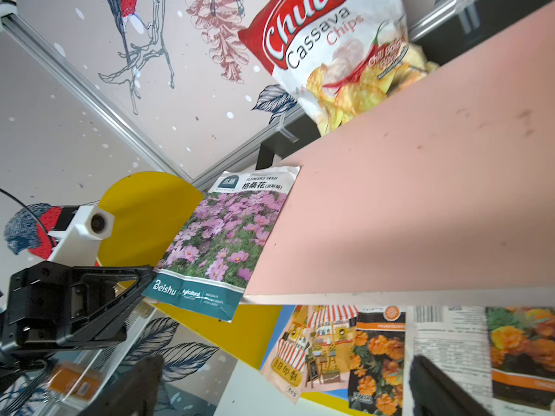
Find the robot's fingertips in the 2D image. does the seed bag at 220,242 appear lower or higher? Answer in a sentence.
In the 2D image, the seed bag at 220,242 appears higher than the robot's fingertips.

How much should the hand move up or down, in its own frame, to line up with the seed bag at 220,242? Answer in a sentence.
Shift 42 mm down.

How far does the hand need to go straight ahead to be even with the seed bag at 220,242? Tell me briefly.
Around 156 mm to go.

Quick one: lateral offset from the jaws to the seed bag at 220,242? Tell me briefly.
Roughly 63 mm left.

